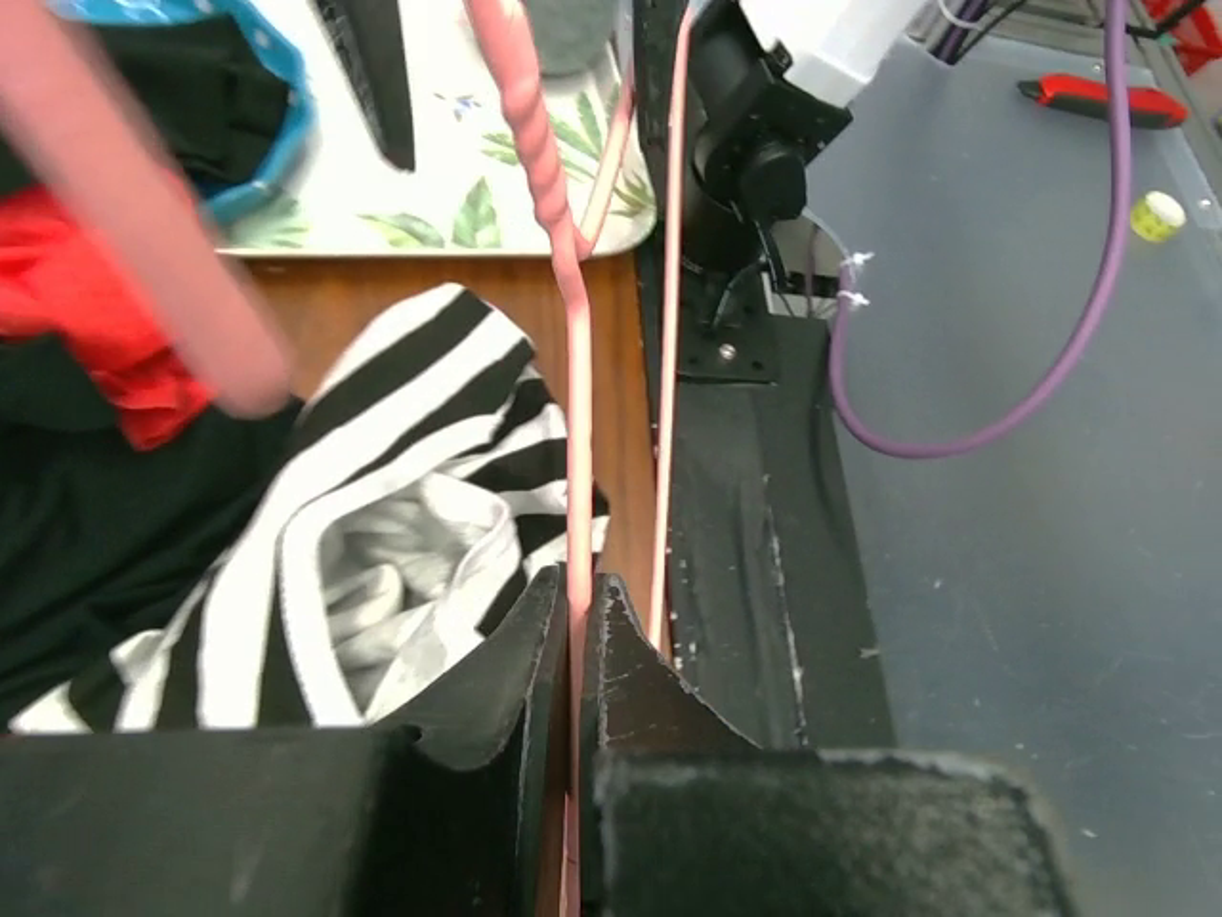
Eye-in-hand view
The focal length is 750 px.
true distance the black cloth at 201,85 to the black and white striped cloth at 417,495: 0.27 m
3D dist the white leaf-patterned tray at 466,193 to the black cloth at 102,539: 0.27 m
